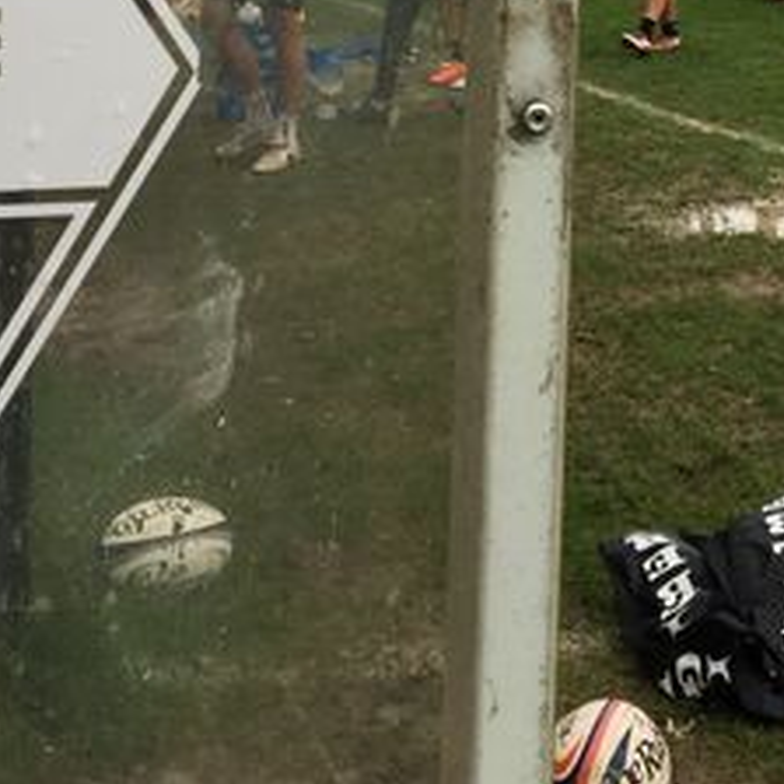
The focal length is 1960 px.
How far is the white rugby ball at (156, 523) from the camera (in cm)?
189.3
